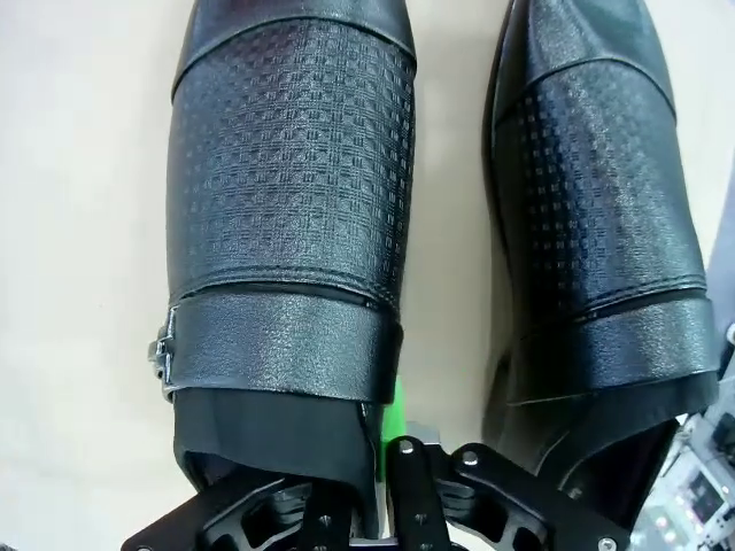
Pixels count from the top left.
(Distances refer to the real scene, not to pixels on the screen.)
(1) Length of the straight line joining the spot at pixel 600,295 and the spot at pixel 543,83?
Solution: About 2.8 inches apart.
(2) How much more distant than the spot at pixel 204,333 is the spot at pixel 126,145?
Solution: About 2.2 inches further away.
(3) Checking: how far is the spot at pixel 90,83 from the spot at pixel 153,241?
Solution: Around 3.1 inches.
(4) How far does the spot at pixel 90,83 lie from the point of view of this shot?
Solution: Around 5.3 inches.
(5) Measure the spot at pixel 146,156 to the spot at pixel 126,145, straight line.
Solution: Estimated: 0.4 inches.
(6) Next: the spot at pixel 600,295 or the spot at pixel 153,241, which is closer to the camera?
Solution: The spot at pixel 600,295 is closest.
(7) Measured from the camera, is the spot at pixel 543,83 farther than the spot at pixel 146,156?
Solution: No
